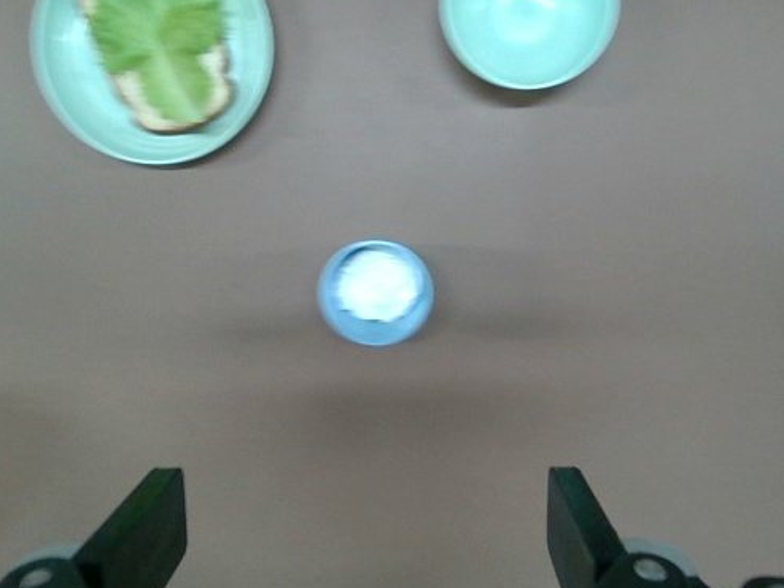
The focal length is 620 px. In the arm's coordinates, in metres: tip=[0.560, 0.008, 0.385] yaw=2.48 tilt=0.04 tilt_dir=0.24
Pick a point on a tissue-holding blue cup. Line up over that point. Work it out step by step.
Tissue-holding blue cup: pixel (376, 288)
Where the gripper would land: (406, 269)
Gap right in the image ≈ -0.026 m
Gap up in the image ≈ -0.017 m
Image right, in the arm's axes = (cos(yaw), sin(yaw)) = (cos(2.48), sin(2.48)) = (-0.789, 0.614)
Image up, in the arm's axes = (-sin(yaw), cos(yaw)) = (-0.614, -0.789)
Move = gap right * image right + gap up * image up = -0.026 * (-0.789, 0.614) + (-0.017) * (-0.614, -0.789) = (0.031, -0.003) m
New position = tip + move = (0.560, 0.008) + (0.031, -0.003) = (0.591, 0.005) m
Length of the move = sqrt(0.031^2 + (-0.003)^2) = 0.031 m
Lined up before the move (within 0.02 m)? 0.031 >= 0.02, so no
